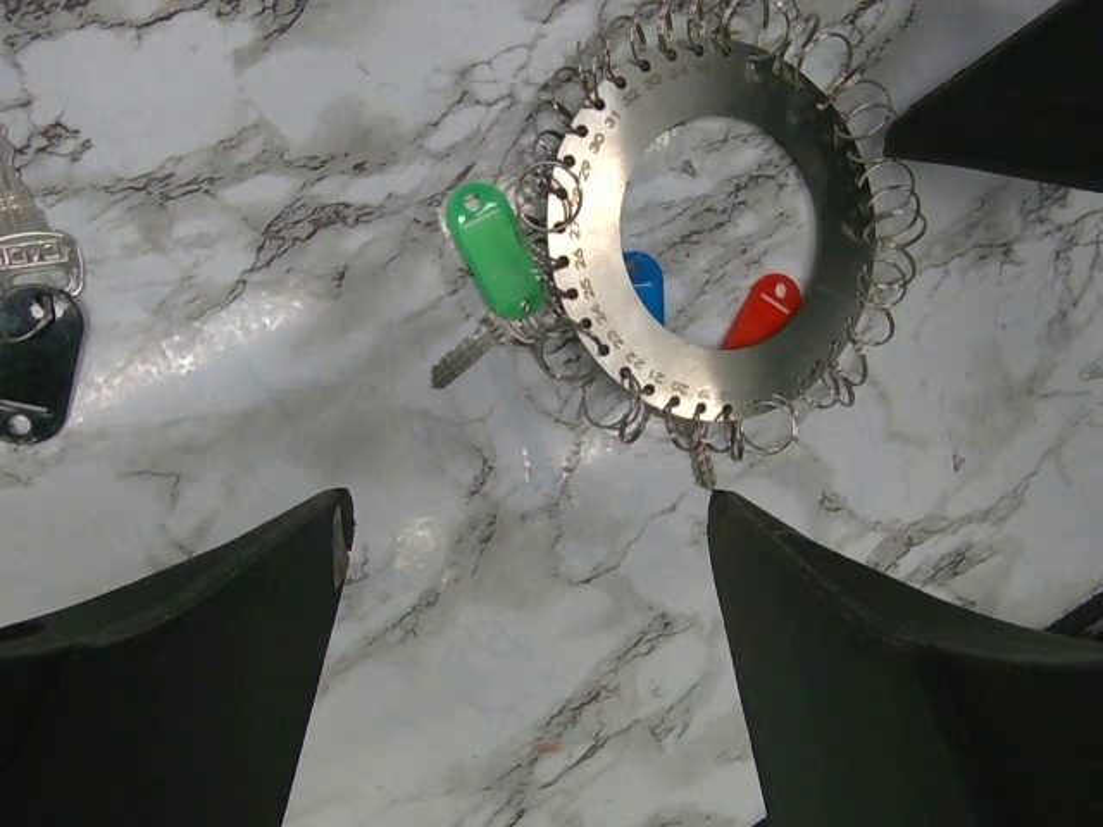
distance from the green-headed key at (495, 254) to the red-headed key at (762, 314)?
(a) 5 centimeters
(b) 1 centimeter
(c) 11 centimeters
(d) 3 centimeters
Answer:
c
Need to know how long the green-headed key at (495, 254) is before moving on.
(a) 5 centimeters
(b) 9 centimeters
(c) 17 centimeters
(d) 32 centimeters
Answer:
a
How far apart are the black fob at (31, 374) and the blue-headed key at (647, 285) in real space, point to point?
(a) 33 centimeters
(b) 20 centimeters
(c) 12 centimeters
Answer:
b
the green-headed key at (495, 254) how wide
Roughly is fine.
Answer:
2 centimeters
